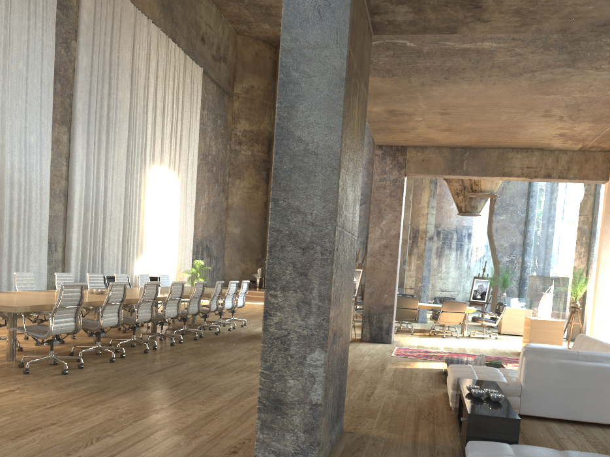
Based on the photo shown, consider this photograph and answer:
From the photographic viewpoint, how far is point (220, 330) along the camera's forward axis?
11.6 meters

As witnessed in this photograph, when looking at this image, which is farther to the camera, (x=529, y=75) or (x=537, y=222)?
(x=537, y=222)

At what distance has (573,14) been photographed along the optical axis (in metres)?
4.27

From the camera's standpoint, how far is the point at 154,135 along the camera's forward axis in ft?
63.1

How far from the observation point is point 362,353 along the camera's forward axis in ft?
31.4

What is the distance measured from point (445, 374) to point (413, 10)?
5.00 meters

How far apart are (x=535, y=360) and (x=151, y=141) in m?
15.8

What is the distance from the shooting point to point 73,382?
5.86m

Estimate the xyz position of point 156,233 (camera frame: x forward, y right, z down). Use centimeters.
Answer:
(1956, -498, 17)

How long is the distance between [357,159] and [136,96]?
49.0ft

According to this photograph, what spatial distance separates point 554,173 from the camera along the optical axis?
1073 centimetres

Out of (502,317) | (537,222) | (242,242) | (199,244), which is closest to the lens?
(502,317)

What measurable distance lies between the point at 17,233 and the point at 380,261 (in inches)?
318

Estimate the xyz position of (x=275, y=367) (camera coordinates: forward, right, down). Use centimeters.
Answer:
(370, -19, 91)

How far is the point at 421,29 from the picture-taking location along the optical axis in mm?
4725

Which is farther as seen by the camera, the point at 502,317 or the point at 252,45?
the point at 252,45

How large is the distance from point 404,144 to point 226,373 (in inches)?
244

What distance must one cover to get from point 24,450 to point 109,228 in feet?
44.5

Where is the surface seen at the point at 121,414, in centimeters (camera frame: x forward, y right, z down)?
(472, -157, 158)

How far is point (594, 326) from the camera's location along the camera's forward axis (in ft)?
34.0

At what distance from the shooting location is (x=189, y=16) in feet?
72.5

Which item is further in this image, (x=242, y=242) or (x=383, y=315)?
(x=242, y=242)

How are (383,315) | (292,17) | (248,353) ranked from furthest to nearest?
(383,315) → (248,353) → (292,17)
